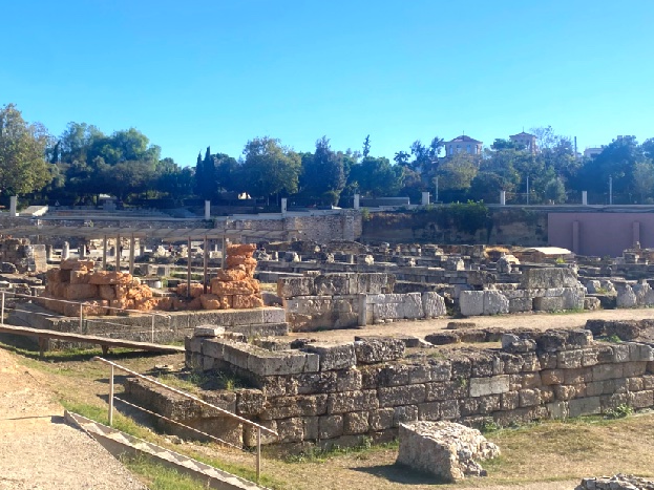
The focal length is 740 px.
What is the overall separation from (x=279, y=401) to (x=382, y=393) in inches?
57.4

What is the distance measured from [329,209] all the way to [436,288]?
49698 millimetres

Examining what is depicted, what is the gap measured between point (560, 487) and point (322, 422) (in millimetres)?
2922

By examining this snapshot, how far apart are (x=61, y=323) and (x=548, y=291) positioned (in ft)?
42.1

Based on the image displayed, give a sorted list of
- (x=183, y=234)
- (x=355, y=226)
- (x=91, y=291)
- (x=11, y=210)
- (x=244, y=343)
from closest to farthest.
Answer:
(x=244, y=343)
(x=91, y=291)
(x=183, y=234)
(x=11, y=210)
(x=355, y=226)

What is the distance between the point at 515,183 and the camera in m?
72.6

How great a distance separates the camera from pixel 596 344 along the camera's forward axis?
11.7 metres

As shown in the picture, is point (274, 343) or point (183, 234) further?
point (183, 234)

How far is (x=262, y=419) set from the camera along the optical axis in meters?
8.91

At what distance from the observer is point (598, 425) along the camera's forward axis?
10795 millimetres

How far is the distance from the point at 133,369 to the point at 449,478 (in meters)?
5.67

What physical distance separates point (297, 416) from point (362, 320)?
820 cm

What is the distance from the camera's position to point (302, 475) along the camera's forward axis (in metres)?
7.95

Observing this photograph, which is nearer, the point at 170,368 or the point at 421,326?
the point at 170,368

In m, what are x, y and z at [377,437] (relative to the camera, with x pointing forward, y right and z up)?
(9.57, 0.65, -2.49)

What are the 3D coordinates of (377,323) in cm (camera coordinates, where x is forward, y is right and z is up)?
(1750, 119, -186)

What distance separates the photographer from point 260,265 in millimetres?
30577

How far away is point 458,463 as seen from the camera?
8.04 m

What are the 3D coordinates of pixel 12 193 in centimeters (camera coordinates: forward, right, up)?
(5918, -2503, 409)

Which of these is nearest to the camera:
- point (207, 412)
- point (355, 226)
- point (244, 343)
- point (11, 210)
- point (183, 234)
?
point (207, 412)

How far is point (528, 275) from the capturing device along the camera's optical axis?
20403 mm

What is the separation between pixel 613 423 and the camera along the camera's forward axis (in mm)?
10987
